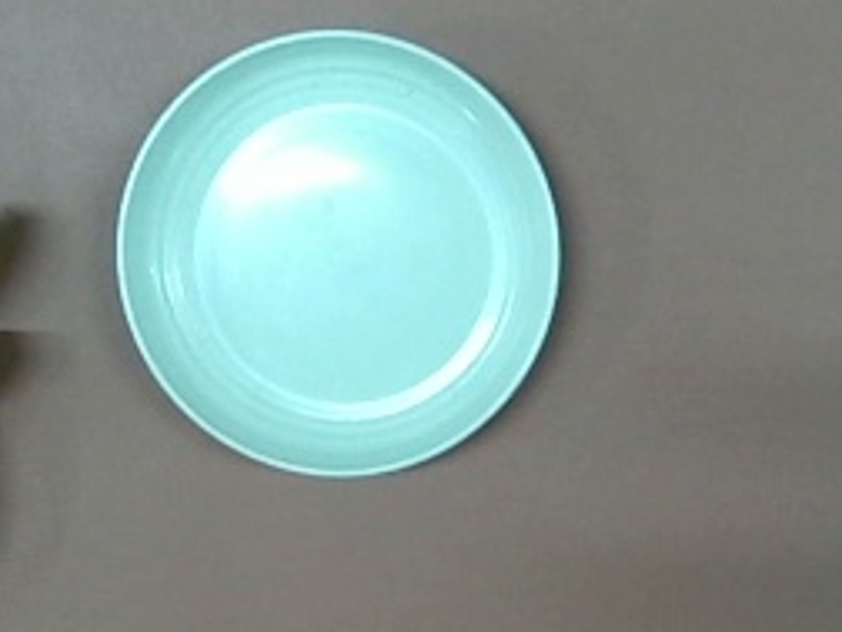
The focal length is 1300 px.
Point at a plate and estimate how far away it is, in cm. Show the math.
Location: (342, 225)
Edge pixels: (339, 31), (339, 473)
Span in the image = 473 - 31 = 442 px
Actual span ≈ 19.7 cm
Depth = focal length · actual span / span in the image = 1300 · 19.7 / 442 = 57.9 cm
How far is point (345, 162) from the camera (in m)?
0.59
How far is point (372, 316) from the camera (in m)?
0.60
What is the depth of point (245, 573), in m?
0.63
